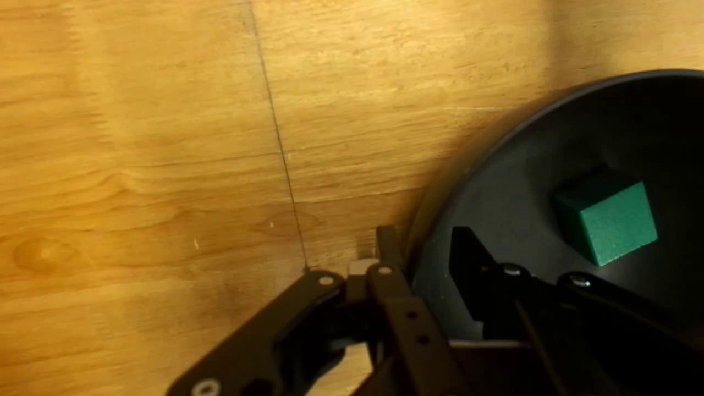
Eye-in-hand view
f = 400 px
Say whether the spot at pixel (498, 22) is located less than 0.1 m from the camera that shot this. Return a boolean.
false

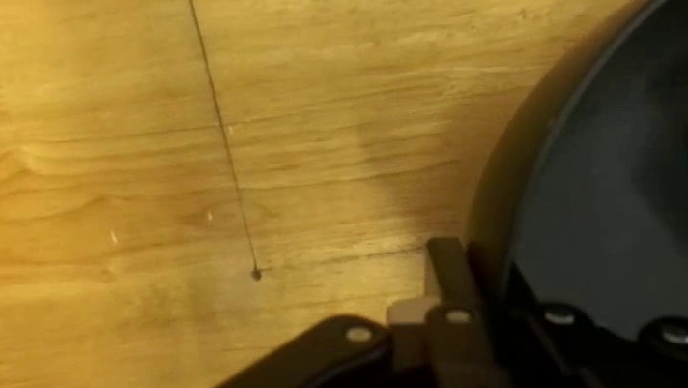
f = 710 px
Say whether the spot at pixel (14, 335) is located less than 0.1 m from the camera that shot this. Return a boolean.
false

